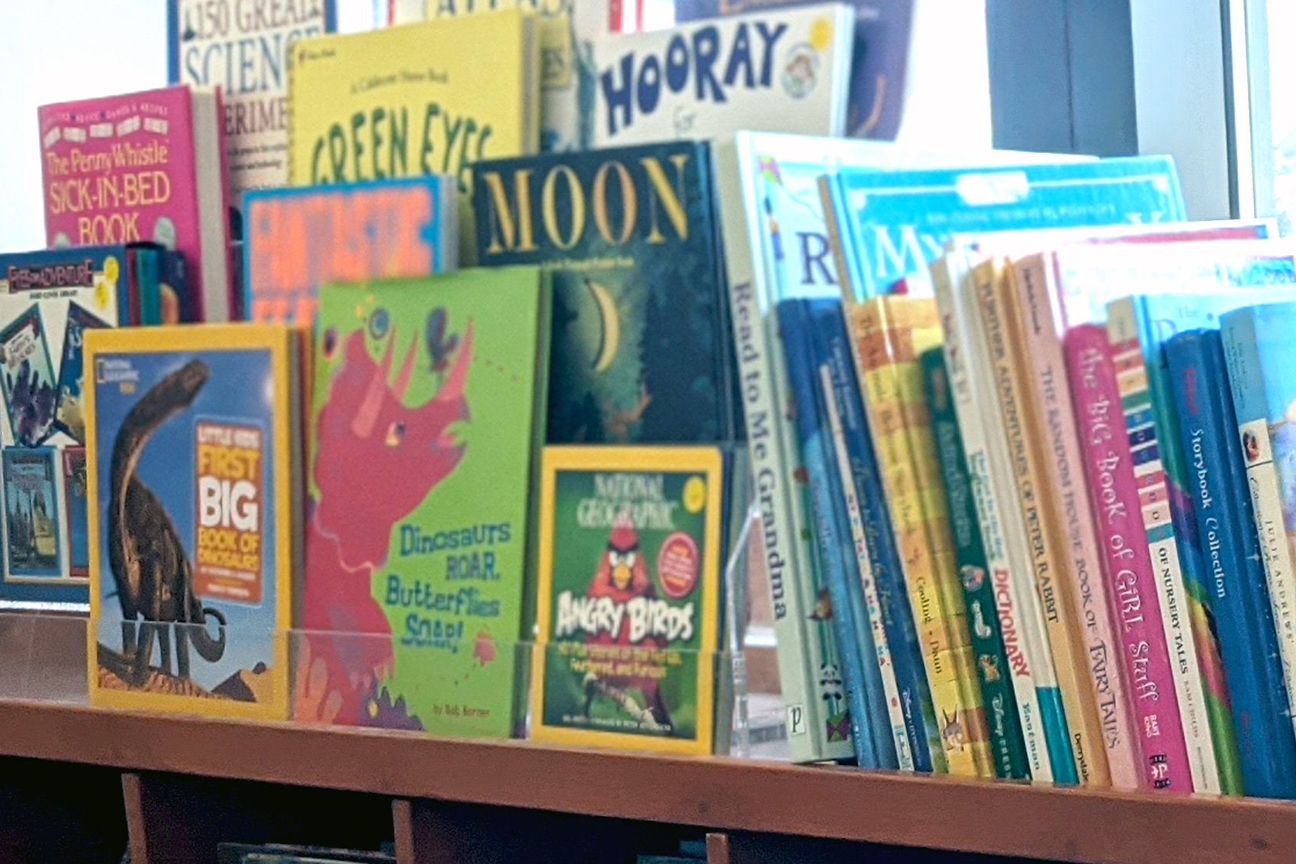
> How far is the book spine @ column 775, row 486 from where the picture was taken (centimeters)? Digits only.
201.4
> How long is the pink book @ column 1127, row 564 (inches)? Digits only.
9.0
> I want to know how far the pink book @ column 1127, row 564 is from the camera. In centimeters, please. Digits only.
185.0
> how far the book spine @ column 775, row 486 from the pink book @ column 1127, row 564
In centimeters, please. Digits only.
25.3
